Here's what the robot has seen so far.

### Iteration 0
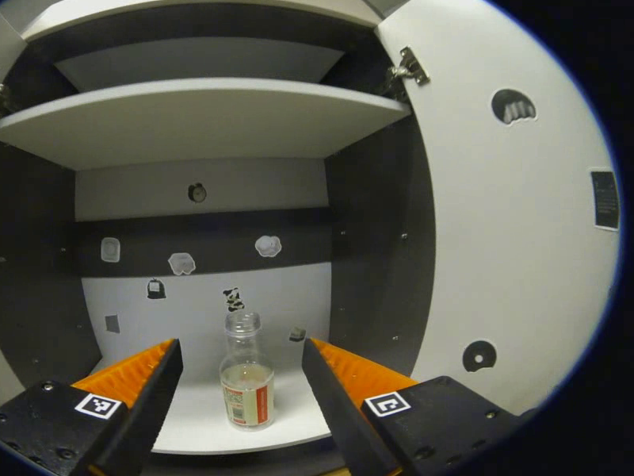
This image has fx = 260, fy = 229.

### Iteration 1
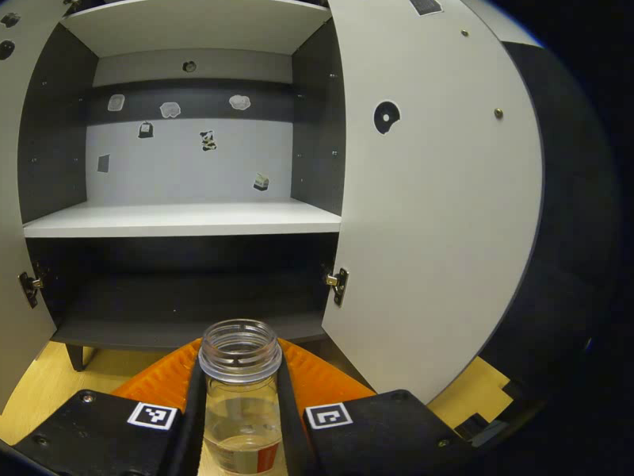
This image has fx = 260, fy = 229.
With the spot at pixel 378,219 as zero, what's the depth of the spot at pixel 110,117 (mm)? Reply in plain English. Seen from the camera, the spot at pixel 110,117 lies further off than the spot at pixel 378,219 by about 65 mm.

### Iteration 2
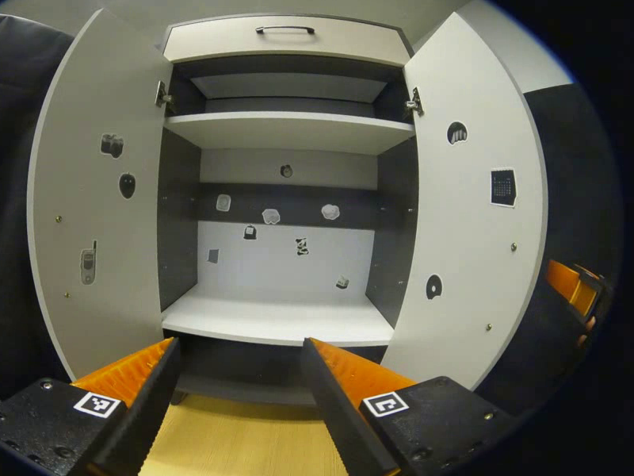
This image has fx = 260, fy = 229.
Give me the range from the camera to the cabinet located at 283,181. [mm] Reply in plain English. The cabinet located at 283,181 has a depth from the camera of 632 mm.
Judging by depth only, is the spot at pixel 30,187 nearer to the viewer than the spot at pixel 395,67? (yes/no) yes
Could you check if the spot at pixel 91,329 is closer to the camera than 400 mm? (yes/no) yes
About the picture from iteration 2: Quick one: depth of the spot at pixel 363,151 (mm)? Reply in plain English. Seen from the camera, the spot at pixel 363,151 lies at a depth of 607 mm.
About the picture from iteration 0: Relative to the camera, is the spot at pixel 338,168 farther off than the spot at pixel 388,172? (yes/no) yes
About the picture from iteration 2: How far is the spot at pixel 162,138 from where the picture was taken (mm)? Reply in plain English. Judging by eye, the spot at pixel 162,138 is 370 mm from the camera.
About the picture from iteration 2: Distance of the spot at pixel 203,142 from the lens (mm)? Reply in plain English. The spot at pixel 203,142 has a depth from the camera of 529 mm.
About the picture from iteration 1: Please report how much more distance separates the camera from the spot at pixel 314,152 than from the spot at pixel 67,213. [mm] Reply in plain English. The additional distance from the camera to the spot at pixel 314,152, beyond the spot at pixel 67,213, is 195 mm.
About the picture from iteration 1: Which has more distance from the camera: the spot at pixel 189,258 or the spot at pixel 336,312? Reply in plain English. Of the spot at pixel 336,312 and the spot at pixel 189,258, the camera is farther from the spot at pixel 189,258.
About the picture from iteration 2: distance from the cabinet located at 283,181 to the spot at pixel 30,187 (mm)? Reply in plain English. In the real scene, the cabinet located at 283,181 and the spot at pixel 30,187 are separated by 559 mm, point to point.
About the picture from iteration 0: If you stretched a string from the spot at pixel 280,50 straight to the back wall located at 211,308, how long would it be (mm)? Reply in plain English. The distance separating the spot at pixel 280,50 and the back wall located at 211,308 is roughly 511 mm.
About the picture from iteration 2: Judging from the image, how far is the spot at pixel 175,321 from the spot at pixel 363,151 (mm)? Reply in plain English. The actual distance between the spot at pixel 175,321 and the spot at pixel 363,151 is close to 614 mm.
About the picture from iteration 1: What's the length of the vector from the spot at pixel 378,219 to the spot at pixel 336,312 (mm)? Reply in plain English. Going straight from the spot at pixel 378,219 to the spot at pixel 336,312 covers 167 mm.
